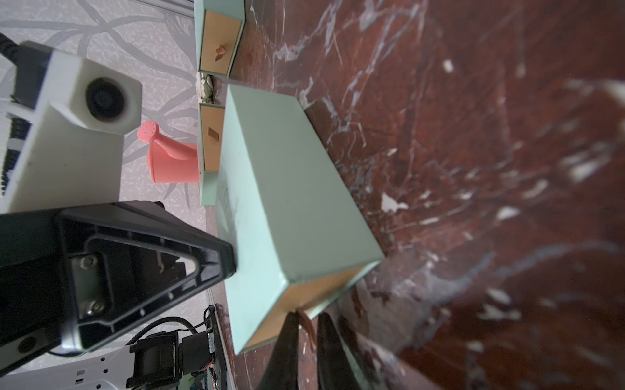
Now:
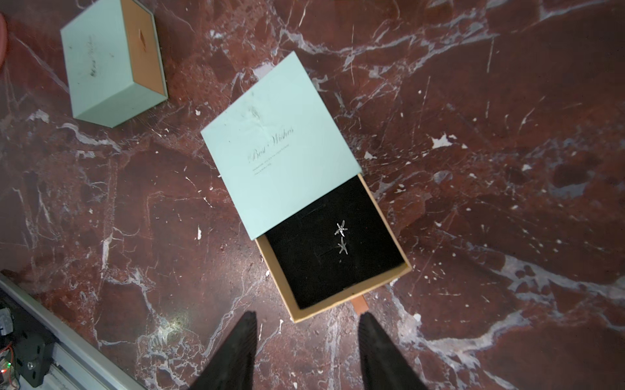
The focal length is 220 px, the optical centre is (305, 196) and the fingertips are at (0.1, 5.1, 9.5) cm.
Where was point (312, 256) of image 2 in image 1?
out of view
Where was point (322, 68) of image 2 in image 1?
[306, 70]
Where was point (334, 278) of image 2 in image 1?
out of view
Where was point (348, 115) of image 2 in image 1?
[344, 127]
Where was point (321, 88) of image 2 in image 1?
[308, 102]
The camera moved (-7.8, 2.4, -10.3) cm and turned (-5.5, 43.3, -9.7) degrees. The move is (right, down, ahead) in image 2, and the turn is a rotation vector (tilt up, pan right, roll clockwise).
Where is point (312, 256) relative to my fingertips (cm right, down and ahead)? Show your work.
Same point in image 1: out of view, so can't triangulate
Depth ≈ 16.5 cm
Right of the camera ≈ 0.5 cm
Down from the camera ≈ 4.2 cm
Offset = (right, down, depth) - fingertips = (0.5, 4.2, 16.5) - (0.1, 5.1, 9.5) = (0.4, -0.9, 7.0) cm
Between the fingers? no
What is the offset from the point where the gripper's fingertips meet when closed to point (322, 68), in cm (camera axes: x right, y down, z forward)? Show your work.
Same point in image 1: (306, 70)
Lens distortion: small
With the camera's turn undone = (306, 70) rotated by (5.5, -43.3, 9.7) degrees = (131, -23)
Shift in x = 131 - 322 = -191 px
Pixels from centre = 131 - 305 = -174 px
Depth = (focal length · move right - pixels from centre · move ahead) / shift = (220 · (-7.8) - (-174) · (-10.3)) / (-191) = (-1716 - 1792.2) / (-191) = -3508.2 / (-191) = 18.4 cm
Right of the camera ≈ 1.4 cm
Down from the camera ≈ -10.0 cm
Offset = (right, down, depth) - fingertips = (1.4, -10.0, 18.4) - (0.1, 5.1, 9.5) = (1.3, -15.1, 8.9) cm
Between the fingers? no
